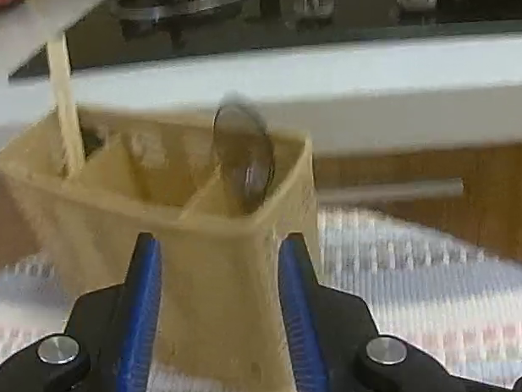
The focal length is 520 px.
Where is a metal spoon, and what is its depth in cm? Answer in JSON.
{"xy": [245, 152], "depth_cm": 25.1}
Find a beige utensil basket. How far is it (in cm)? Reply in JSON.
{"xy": [225, 297], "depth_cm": 23.6}
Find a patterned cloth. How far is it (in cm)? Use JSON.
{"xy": [521, 339], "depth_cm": 26.2}
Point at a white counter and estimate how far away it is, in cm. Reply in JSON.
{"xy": [393, 77], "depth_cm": 36.6}
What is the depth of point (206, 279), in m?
0.232
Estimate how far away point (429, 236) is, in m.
0.359
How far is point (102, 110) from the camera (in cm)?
31.9
